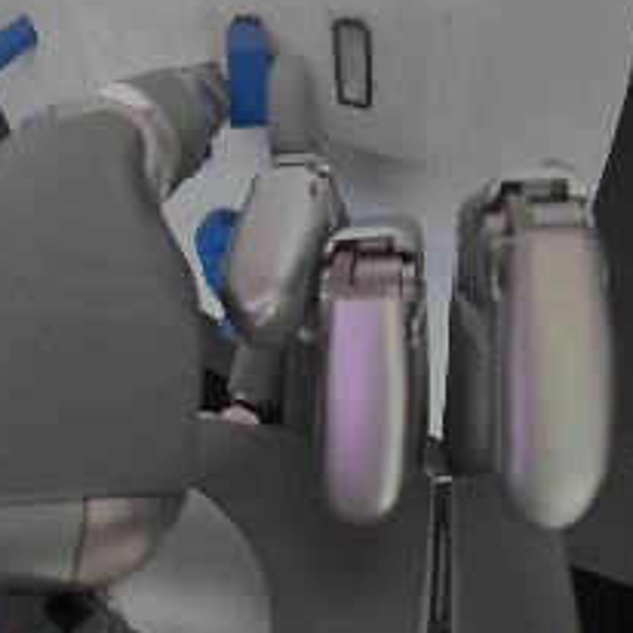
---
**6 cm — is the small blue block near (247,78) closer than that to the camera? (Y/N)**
N

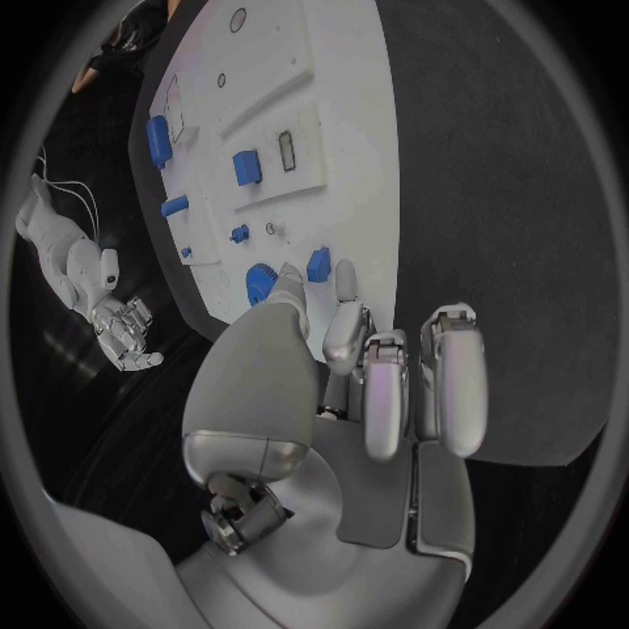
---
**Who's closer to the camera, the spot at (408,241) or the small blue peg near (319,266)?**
The spot at (408,241)

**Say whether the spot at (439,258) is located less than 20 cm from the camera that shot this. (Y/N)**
Y

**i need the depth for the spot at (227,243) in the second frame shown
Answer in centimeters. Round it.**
21 cm

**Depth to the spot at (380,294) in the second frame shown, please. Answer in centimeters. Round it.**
14 cm

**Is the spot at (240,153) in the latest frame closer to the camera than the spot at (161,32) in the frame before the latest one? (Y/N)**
Y

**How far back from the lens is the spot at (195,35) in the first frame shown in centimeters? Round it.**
13 cm

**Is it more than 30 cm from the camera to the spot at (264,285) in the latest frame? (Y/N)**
N

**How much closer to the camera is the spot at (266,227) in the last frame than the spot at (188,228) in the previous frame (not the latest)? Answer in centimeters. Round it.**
9 cm

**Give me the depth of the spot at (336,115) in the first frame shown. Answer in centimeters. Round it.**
13 cm

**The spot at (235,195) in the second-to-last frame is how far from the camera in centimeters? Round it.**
19 cm

